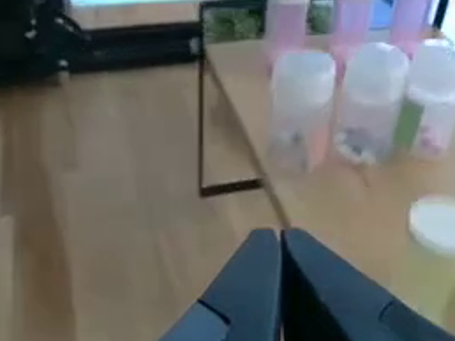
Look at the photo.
Counting pixel columns from the left edge, does the bottle located at x=304, y=71 sit in a lower-numbered column than the white cap located at x=445, y=228?
=> yes
Taking max over x of the image's centre point and the bottle located at x=304, y=71, which would be picked, the centre or the object?
=> the object
Should the operator aim the camera further left or right to frame the white cap located at x=445, y=228 in the middle?
=> right
